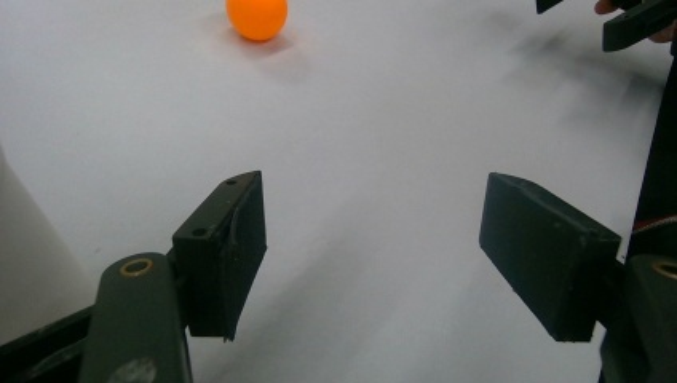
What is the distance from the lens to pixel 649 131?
27.3 centimetres

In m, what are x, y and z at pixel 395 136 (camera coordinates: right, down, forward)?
(0.035, -0.034, 0.214)

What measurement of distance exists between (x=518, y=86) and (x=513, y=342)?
0.686ft

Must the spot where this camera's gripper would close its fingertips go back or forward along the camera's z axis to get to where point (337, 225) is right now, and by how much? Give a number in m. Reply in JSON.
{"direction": "forward", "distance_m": 0.058}

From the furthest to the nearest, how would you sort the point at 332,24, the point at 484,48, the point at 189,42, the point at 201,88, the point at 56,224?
the point at 484,48 > the point at 332,24 > the point at 189,42 > the point at 201,88 > the point at 56,224

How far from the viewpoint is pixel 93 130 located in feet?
0.577

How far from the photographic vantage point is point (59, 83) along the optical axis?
189 mm

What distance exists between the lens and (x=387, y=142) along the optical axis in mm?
210

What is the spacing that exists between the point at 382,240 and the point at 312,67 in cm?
13.7

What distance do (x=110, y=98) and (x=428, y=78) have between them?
0.684ft

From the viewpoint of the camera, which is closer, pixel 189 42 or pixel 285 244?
pixel 285 244

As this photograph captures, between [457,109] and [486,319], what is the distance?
0.484ft

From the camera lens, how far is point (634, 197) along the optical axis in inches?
8.76

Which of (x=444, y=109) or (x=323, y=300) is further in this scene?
(x=444, y=109)

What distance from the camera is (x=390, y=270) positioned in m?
0.160

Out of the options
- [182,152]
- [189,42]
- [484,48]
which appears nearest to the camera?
[182,152]

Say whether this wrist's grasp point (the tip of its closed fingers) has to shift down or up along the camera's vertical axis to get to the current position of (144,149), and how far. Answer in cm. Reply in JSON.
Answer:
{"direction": "up", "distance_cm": 2.4}

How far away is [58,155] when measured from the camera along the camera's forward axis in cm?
16.4

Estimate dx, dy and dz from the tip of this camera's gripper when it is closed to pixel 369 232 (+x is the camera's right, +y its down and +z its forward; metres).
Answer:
(0.005, 0.018, 0.059)

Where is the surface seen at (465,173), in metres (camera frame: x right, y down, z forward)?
(0.076, -0.011, 0.207)

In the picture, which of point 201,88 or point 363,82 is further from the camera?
point 363,82

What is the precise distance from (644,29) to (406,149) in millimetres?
176

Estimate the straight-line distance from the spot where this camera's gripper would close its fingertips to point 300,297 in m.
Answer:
0.060

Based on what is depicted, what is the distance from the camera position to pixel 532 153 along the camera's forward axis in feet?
0.755

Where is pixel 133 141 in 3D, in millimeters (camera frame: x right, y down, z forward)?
(-105, -26, 176)

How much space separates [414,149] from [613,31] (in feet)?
0.512

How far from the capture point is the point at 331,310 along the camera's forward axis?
0.145 meters
